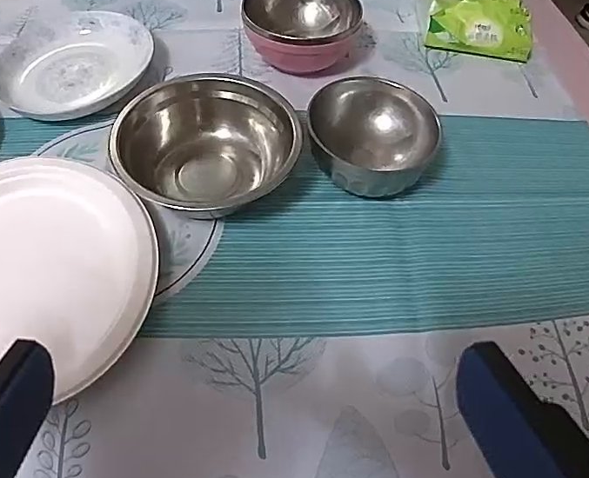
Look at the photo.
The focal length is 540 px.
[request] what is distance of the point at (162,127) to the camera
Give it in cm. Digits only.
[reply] 43.9
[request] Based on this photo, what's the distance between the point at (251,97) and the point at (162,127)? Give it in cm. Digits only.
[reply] 8.2
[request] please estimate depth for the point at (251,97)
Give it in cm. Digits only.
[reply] 44.4
